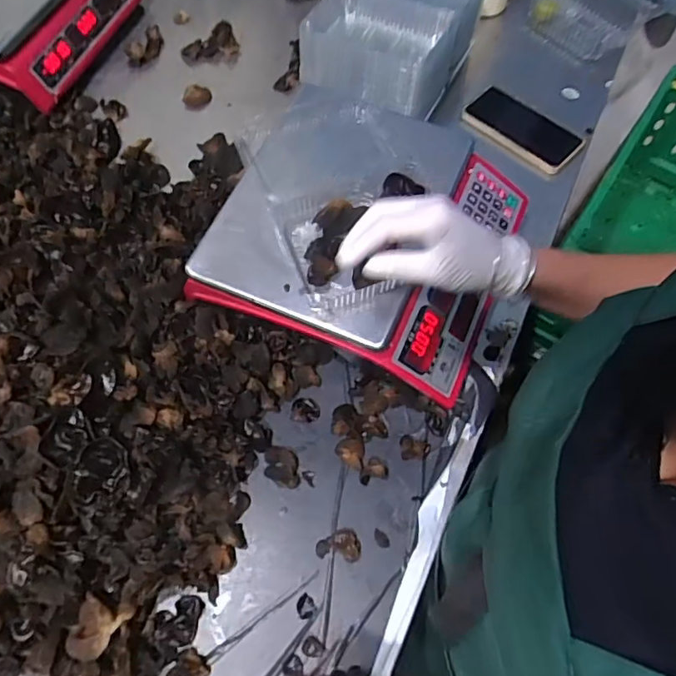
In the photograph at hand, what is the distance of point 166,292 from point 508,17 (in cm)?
71.0

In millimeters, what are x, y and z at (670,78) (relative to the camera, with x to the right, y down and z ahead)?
(470, -367, 778)

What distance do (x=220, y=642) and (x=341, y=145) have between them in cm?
52.5

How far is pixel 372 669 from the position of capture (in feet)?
1.656

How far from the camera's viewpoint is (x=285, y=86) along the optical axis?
833 mm

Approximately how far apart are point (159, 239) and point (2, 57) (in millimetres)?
328

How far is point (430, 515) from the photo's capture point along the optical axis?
1.828ft

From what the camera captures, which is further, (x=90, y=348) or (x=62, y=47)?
(x=62, y=47)

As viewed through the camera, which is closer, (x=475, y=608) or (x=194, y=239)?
(x=475, y=608)

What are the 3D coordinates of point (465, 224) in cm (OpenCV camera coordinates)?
(9.5, -8.4, 40.9)

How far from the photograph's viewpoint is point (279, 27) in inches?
34.93

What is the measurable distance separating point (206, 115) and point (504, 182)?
43.6cm

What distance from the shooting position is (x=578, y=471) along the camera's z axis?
0.924 feet

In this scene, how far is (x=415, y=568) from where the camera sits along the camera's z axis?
0.541 metres

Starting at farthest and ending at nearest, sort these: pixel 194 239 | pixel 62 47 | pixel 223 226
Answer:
pixel 62 47 → pixel 194 239 → pixel 223 226

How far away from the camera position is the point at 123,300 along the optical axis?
0.576m

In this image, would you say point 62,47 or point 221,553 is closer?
point 221,553

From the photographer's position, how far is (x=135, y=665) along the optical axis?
48.4cm

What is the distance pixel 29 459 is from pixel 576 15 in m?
0.996

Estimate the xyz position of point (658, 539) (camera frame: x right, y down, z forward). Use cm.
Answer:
(14.4, 9.1, 24.8)

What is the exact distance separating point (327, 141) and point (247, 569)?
0.463m

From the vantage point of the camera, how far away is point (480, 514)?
1.462 ft

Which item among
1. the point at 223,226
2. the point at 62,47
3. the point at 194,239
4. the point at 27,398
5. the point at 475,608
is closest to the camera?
the point at 475,608
